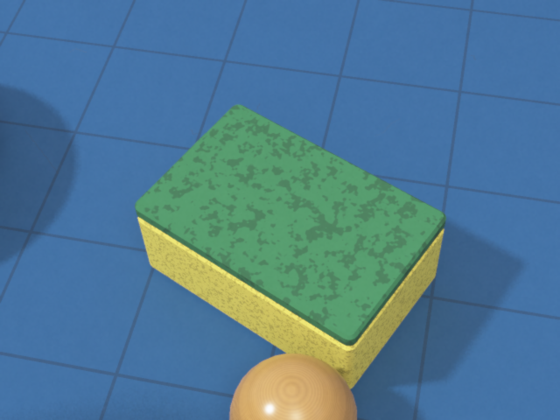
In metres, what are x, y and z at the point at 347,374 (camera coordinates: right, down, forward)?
(0.022, 0.054, 0.307)

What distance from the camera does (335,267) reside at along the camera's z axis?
0.303 meters

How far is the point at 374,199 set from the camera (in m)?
0.318

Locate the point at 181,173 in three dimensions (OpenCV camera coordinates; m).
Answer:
(-0.034, -0.013, 0.328)

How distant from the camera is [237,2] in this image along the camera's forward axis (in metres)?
0.436

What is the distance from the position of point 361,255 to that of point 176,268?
0.071 metres

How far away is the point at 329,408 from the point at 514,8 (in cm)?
23.2

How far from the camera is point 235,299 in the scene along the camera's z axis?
1.051 ft

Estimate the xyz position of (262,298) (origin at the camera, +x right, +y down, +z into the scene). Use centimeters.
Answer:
(-0.6, 2.9, 30.6)

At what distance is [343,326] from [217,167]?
0.077m

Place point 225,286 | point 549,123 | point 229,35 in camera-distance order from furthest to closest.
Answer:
point 229,35, point 549,123, point 225,286

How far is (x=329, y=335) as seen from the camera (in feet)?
0.962

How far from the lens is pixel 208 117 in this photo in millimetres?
394

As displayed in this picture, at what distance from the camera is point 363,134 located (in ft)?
1.266

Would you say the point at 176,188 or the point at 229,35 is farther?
the point at 229,35

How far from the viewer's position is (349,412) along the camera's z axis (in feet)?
0.926

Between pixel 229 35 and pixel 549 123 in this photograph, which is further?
pixel 229 35

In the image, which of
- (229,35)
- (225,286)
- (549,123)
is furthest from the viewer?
(229,35)

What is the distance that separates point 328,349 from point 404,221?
0.050 m

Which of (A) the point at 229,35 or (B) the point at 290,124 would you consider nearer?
(B) the point at 290,124

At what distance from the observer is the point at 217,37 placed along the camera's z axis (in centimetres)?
42.3

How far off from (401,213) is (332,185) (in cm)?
2.6

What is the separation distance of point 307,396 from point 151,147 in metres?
0.150
